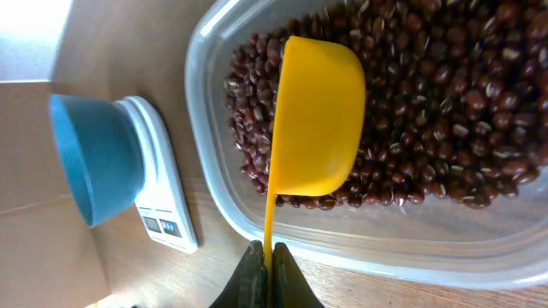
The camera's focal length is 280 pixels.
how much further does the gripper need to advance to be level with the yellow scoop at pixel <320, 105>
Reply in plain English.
The approach-axis offset between the TCP and the yellow scoop at pixel <320, 105> is 0.9 in.
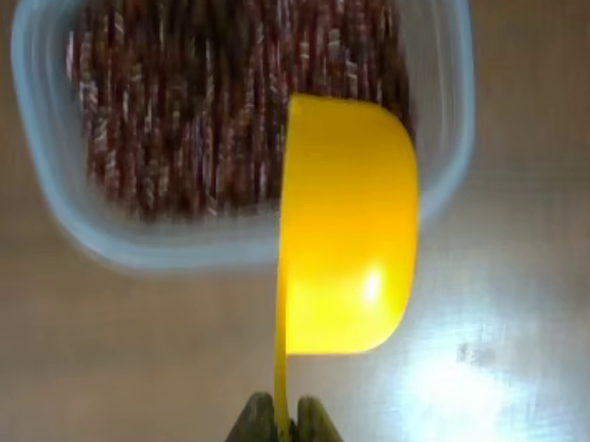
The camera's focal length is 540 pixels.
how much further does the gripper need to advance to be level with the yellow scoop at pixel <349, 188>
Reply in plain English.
The approach-axis offset between the TCP and the yellow scoop at pixel <349, 188> is 0.9 in.
